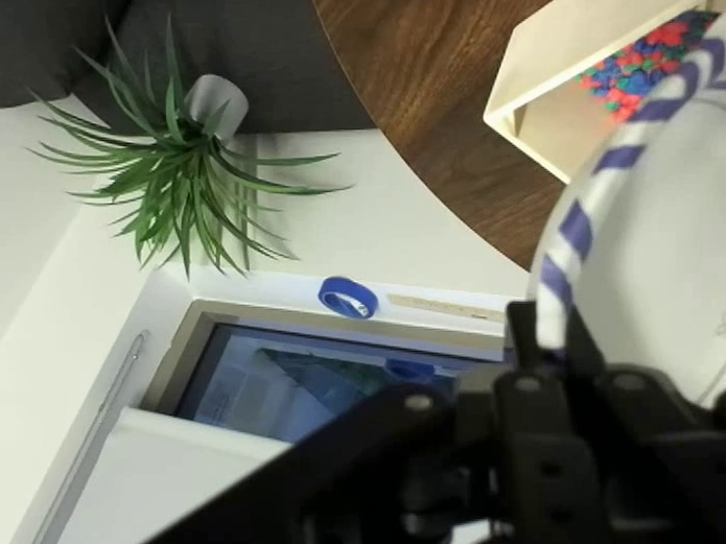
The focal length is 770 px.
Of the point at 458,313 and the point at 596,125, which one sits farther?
the point at 458,313

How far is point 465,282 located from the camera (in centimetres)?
99.8

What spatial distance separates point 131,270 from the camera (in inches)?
48.64

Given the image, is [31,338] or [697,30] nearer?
[697,30]

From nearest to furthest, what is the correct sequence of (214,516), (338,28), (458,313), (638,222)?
(214,516)
(638,222)
(338,28)
(458,313)

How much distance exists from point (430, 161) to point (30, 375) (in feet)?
3.081

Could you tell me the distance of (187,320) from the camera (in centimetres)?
128.8

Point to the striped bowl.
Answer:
[677, 233]

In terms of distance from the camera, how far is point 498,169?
492mm

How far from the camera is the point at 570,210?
0.480 ft

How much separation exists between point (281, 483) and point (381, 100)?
39.1 cm

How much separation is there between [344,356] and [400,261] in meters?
0.245

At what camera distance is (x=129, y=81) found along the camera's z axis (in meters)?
1.134

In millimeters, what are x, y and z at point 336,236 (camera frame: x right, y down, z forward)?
(-37, -52, 1111)

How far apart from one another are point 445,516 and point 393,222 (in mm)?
966

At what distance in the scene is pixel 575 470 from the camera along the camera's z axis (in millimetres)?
97

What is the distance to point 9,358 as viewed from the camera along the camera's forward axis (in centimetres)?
125.5

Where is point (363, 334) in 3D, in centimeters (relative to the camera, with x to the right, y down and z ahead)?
(0.1, 9.7, 119.2)
